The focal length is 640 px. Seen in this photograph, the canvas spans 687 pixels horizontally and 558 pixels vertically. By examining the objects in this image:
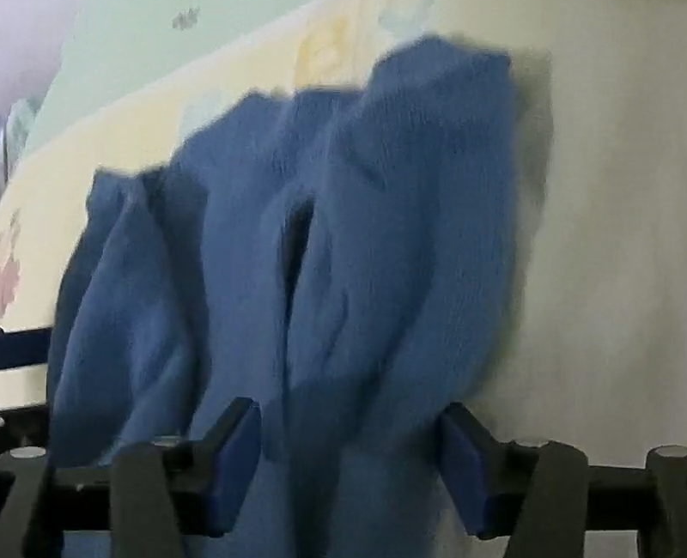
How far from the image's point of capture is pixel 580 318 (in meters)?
0.15

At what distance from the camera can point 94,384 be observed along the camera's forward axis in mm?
225

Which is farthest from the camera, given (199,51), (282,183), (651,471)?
(199,51)

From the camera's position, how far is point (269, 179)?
242 millimetres

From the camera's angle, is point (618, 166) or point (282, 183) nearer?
point (618, 166)

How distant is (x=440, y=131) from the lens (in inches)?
6.94

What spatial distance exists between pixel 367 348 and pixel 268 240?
0.07 m

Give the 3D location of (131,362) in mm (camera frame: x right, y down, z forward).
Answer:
(-79, 32, 229)

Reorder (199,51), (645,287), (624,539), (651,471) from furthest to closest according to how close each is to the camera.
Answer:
(199,51) → (645,287) → (624,539) → (651,471)

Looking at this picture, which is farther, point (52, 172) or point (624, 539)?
point (52, 172)

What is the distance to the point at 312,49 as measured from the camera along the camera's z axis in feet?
0.94

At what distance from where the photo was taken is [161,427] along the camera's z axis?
0.21 m

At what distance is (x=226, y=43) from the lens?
346 mm

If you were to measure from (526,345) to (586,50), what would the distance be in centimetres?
9.8

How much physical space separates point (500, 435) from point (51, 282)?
12.12 inches

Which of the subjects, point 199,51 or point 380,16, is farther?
point 199,51

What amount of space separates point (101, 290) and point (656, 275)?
196 mm

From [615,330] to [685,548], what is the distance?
9.2 centimetres

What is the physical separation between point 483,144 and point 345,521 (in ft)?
0.36

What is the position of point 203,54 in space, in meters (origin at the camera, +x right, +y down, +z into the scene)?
(-0.083, -0.133, 0.357)

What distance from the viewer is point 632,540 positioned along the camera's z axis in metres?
0.12

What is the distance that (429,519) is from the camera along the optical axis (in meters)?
0.15

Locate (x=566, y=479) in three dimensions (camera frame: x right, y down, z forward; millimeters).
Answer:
(32, 29, 84)
